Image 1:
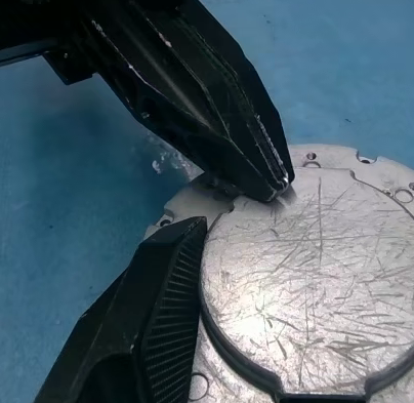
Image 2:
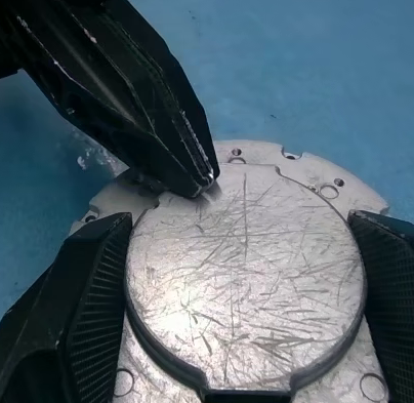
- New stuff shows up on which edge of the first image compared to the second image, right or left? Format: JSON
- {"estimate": "left"}
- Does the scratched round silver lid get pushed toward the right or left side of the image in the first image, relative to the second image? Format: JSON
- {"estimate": "right"}
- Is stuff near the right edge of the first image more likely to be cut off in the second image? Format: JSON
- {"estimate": "no"}
